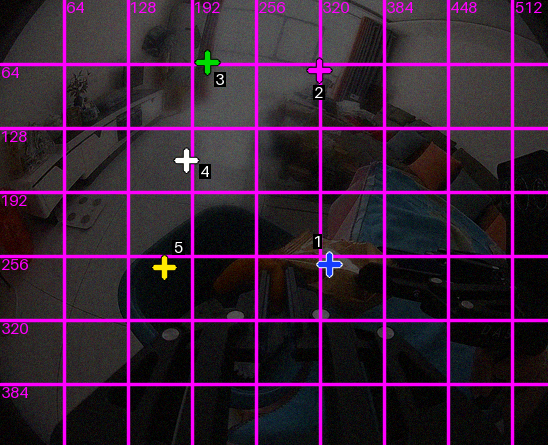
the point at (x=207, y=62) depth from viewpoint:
2.44 metres
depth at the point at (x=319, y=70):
3.81 metres
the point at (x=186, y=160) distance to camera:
1.56 metres
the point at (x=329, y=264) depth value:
0.14 metres
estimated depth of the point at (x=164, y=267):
0.21 metres
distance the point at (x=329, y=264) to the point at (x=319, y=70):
5.11 metres
